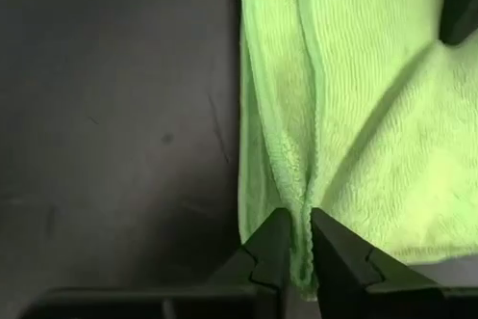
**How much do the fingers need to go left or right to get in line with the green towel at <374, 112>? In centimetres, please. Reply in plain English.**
The lateral shift required before the jaws line up with the green towel at <374, 112> is 4.9 centimeters to the right.

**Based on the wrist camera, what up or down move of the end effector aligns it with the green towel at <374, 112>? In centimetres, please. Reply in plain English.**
The end-effector-frame vertical offset from the gripper line to the green towel at <374, 112> comes out to 2.5 centimeters up.

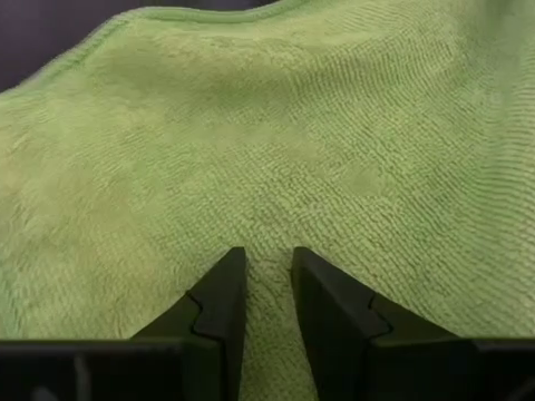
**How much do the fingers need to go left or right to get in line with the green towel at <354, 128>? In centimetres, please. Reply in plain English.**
The lateral shift required before the jaws line up with the green towel at <354, 128> is 3.5 centimeters to the right.

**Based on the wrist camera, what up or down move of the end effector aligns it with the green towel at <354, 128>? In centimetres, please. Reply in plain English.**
The end-effector-frame vertical offset from the gripper line to the green towel at <354, 128> comes out to 3.5 centimeters up.

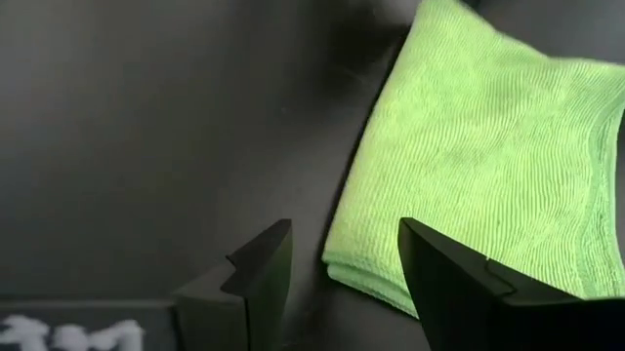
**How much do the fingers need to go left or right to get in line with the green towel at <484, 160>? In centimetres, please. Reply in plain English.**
The lateral shift required before the jaws line up with the green towel at <484, 160> is 8.3 centimeters to the right.

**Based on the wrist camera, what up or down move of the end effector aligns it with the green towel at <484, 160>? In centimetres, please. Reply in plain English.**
The end-effector-frame vertical offset from the gripper line to the green towel at <484, 160> comes out to 0.3 centimeters up.

